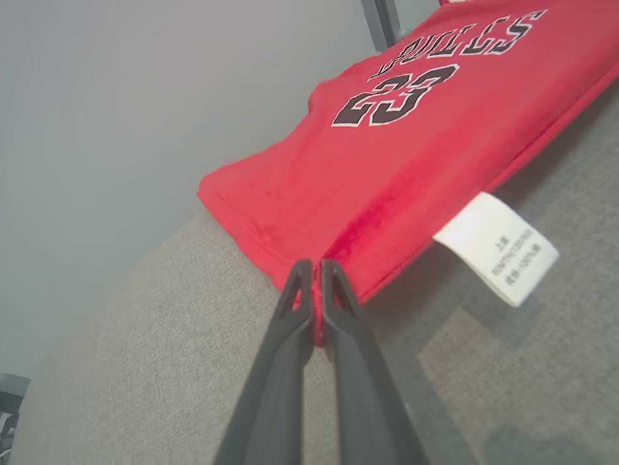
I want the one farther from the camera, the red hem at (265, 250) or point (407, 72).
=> point (407, 72)
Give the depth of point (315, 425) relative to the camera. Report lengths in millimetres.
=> 144 millimetres
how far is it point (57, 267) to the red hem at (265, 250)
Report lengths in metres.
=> 0.504 metres
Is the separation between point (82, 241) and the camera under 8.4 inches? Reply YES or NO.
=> NO
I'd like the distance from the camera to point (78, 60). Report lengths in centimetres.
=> 40.9 centimetres
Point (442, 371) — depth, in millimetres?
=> 133 millimetres
